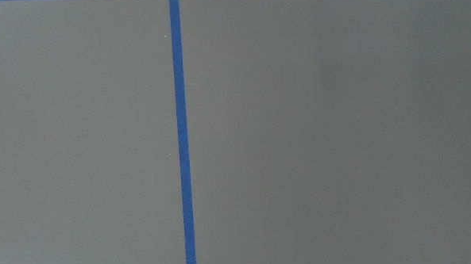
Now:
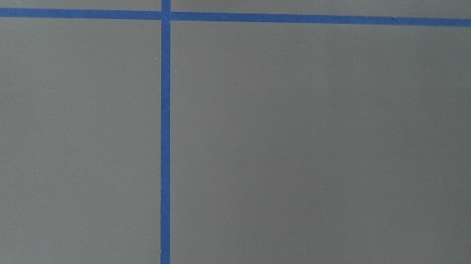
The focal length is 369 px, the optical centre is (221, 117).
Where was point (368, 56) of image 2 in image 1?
[393, 21]
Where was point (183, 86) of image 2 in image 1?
[196, 64]
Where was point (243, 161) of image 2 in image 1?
[265, 141]
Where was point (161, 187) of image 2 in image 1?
[180, 173]
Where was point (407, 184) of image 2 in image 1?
[439, 155]
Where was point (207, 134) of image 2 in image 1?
[225, 114]
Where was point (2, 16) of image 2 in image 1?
out of view
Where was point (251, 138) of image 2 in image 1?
[272, 116]
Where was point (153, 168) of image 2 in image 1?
[171, 153]
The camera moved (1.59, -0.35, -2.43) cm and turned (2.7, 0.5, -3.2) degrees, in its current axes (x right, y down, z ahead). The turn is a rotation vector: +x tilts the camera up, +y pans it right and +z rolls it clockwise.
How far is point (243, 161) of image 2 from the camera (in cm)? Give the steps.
Same point in image 1: (265, 141)
Lens distortion: small
Corrected for the turn = (265, 141) rotated by (-2.7, -0.5, 3.2) degrees = (260, 161)
Parallax in x = 260 − 243 = 17 px
Pixels from centre = 260 − 221 = 39 px
Depth = (focal length × move right − pixels from centre × move ahead) ÷ parallax = (369 × 1.59 − 39 × (-2.43)) ÷ 17 = (586.71 − (-94.77)) ÷ 17 = 681.48 ÷ 17 = 40.1 cm
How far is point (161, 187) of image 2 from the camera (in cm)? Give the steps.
Same point in image 1: (180, 173)
Lens distortion: small
Corrected for the turn = (180, 173) rotated by (-2.7, -0.5, 3.2) degrees = (173, 188)
Parallax in x = 173 − 161 = 12 px
Pixels from centre = 173 − 221 = -48 px
Depth = (focal length × move right − pixels from centre × move ahead) ÷ parallax = (369 × 1.59 − (-48) × (-2.43)) ÷ 12 = (586.71 − 116.64) ÷ 12 = 470.07 ÷ 12 = 39.2 cm
